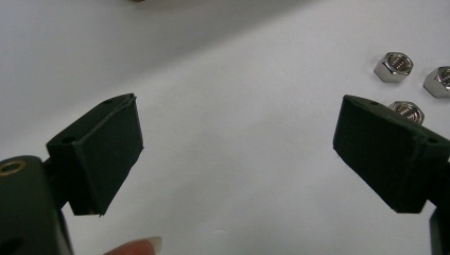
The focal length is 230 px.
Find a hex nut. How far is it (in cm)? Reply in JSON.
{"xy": [394, 66], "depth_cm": 17.5}
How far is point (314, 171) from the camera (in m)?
0.16
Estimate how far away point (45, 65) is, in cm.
19.3
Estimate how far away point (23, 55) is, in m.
0.20
